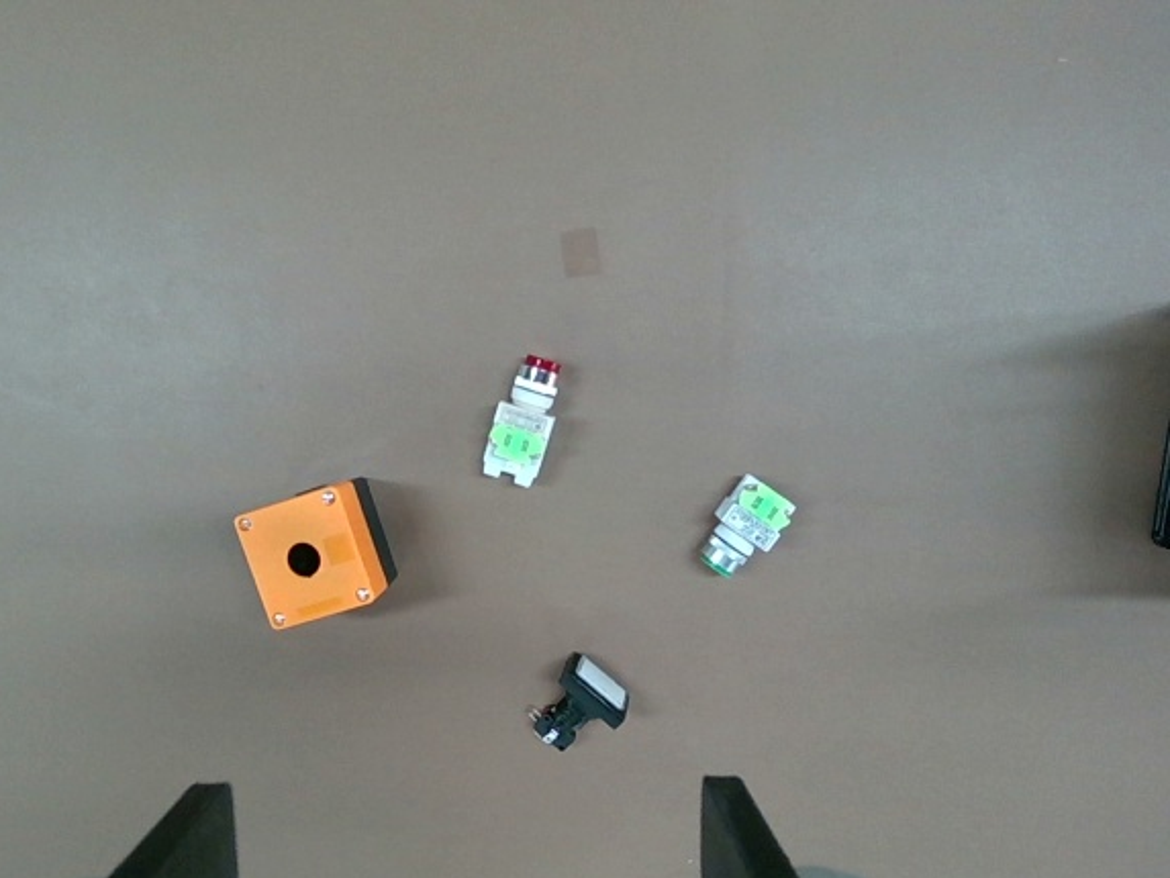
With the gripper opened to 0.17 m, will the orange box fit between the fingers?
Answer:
Yes
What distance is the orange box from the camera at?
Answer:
It's roughly 0.487 m from the lens.
